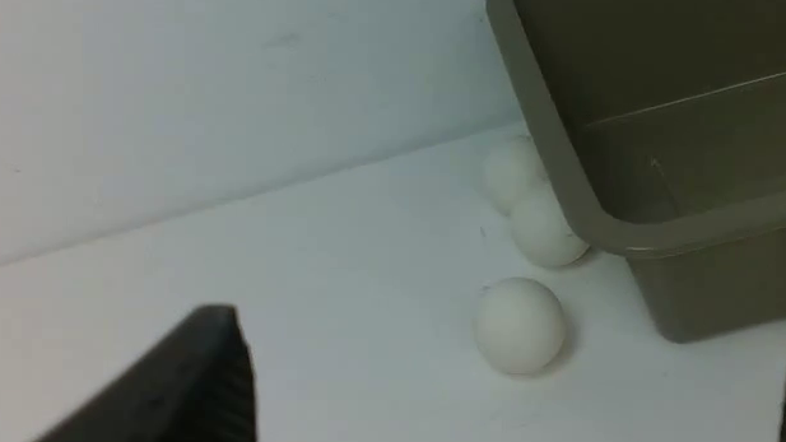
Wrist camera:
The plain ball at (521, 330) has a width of 4.1 centimetres.
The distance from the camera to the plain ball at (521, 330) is 50.7 centimetres.
